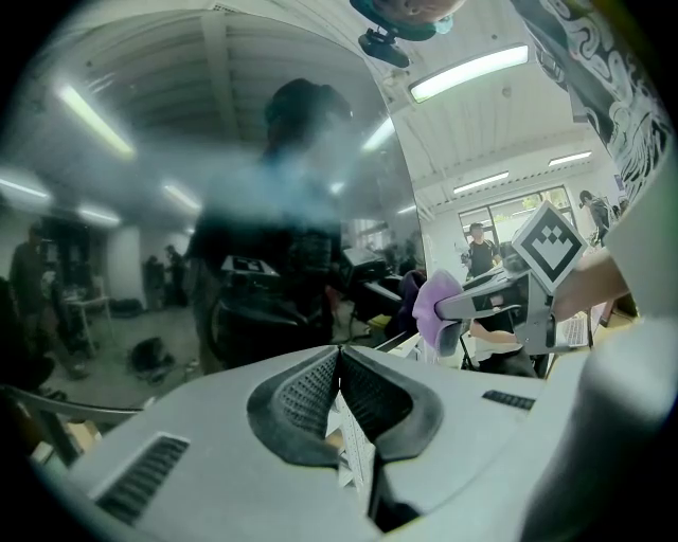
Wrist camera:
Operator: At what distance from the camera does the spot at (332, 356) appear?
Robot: 96 mm.
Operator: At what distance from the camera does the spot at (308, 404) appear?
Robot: 74 mm.
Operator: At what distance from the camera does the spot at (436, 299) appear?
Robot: 200 mm.
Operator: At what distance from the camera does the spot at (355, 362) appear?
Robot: 89 mm.
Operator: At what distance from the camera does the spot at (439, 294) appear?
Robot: 200 mm.
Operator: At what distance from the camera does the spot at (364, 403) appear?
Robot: 75 mm.
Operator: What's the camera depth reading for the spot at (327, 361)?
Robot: 93 mm.
